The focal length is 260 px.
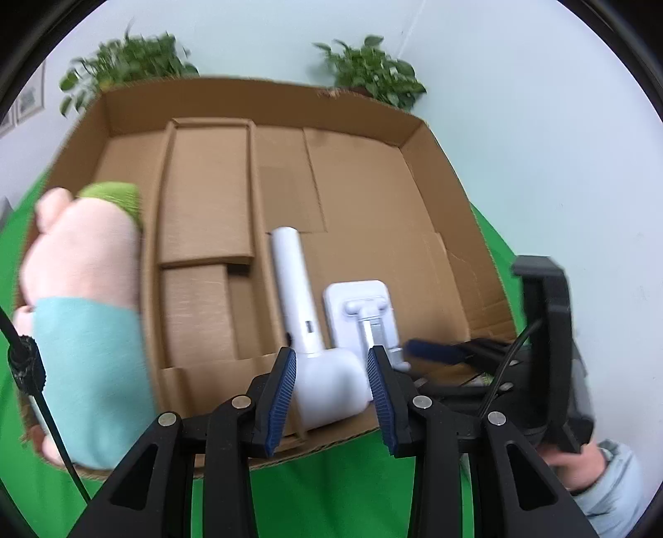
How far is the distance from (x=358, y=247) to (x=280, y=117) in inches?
7.65

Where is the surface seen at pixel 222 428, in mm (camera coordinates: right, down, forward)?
(-33, 43, 63)

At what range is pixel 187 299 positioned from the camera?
0.151 meters

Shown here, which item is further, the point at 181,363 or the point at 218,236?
the point at 218,236

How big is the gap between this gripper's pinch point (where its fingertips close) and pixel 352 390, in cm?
4.6

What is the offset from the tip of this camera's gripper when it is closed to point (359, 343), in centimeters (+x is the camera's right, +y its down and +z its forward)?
(2.4, 1.3, 7.9)

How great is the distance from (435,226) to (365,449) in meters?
0.288

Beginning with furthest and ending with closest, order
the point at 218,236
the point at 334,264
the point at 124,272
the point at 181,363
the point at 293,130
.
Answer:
the point at 293,130 → the point at 334,264 → the point at 218,236 → the point at 181,363 → the point at 124,272

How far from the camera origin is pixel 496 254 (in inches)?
18.66

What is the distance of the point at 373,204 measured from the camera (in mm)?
293

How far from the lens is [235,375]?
15.0 centimetres

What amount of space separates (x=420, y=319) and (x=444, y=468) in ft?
0.744

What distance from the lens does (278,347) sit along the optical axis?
141 millimetres

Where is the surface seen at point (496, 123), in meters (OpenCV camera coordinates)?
(0.475, -0.469, 0.505)

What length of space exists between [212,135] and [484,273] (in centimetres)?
32.1

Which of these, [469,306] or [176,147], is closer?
[176,147]

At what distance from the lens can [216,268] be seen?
0.544 feet

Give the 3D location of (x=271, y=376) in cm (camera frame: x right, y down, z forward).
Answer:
(-2.3, 3.5, 9.3)

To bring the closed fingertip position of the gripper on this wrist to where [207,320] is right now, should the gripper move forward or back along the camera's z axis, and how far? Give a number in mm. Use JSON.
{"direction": "forward", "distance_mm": 23}

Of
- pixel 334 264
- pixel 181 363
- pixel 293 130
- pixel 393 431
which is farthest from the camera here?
pixel 293 130

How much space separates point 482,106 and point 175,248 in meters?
0.852

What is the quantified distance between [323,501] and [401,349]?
0.515 ft

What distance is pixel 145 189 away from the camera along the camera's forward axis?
19.0 centimetres

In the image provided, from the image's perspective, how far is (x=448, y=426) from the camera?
2.42 inches

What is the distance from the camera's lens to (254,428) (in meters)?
0.069

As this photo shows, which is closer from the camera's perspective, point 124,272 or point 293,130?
point 124,272

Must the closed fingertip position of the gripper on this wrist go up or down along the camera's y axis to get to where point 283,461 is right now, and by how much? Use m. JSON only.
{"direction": "down", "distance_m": 0.065}
